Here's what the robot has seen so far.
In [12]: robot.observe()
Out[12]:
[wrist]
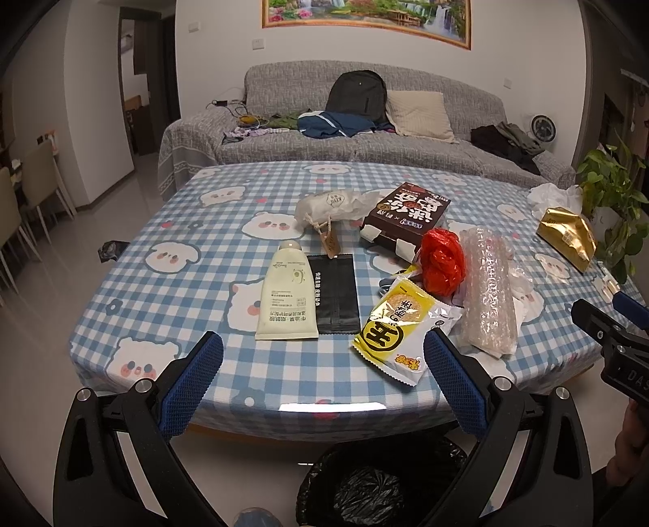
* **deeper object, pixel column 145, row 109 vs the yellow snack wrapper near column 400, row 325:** pixel column 145, row 109
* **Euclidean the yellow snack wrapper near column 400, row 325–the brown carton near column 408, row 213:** 168 millimeters
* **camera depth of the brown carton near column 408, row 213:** 332 millimeters
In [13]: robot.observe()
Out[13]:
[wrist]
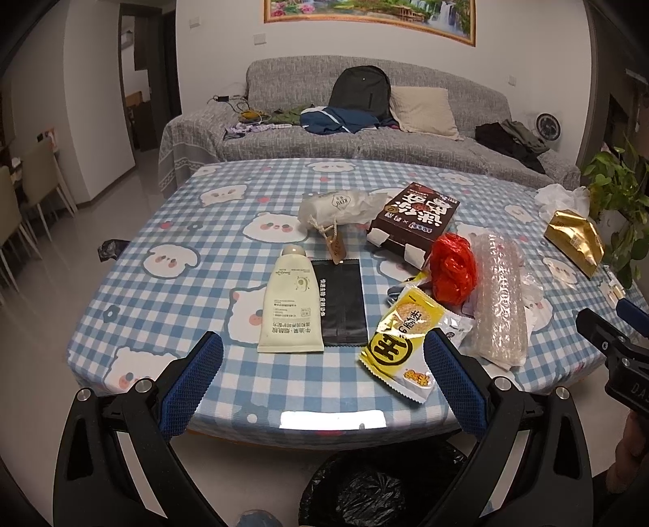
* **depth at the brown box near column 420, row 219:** 311 millimeters
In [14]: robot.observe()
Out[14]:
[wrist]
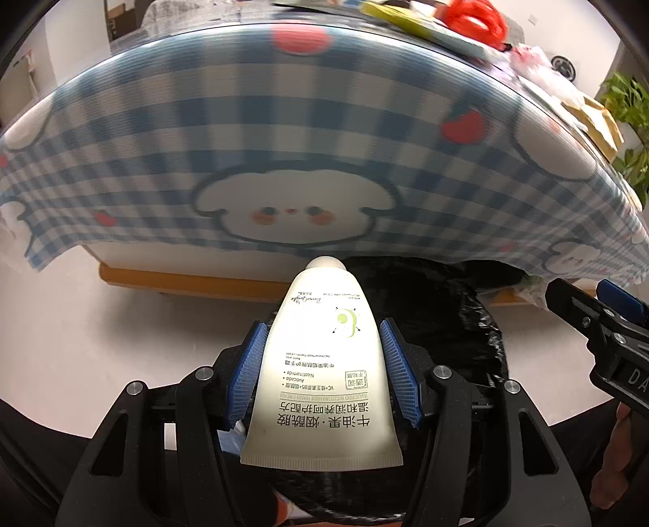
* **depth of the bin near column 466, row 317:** 246 millimeters
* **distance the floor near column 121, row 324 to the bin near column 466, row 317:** 646 millimeters
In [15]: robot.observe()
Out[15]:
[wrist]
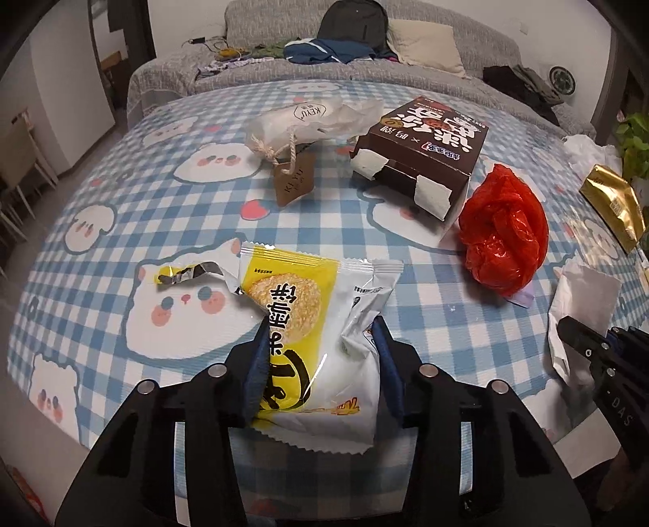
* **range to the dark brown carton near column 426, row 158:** 152 millimeters
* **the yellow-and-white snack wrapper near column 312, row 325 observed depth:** 109 millimeters
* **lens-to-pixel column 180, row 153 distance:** 240 millimeters
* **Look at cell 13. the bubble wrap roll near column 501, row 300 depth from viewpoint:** 211 millimeters
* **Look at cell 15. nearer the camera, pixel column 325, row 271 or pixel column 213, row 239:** pixel column 325, row 271
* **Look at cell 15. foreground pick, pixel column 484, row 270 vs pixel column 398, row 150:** pixel column 484, row 270
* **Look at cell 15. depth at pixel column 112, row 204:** 195 millimeters
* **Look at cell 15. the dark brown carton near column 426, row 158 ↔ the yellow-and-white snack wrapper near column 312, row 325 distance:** 134 millimeters
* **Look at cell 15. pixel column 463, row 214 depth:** 140 millimeters
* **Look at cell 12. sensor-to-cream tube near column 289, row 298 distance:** 259 millimeters
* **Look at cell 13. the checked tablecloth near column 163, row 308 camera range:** 249 millimeters
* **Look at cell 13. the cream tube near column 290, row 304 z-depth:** 247 millimeters
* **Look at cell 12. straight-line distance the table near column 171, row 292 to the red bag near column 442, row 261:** 323 millimeters
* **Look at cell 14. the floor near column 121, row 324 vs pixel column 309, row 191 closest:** pixel column 309, row 191
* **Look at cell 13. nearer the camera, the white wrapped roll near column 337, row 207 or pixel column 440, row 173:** the white wrapped roll near column 337, row 207
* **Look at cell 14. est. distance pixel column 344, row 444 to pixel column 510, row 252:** 240 millimeters
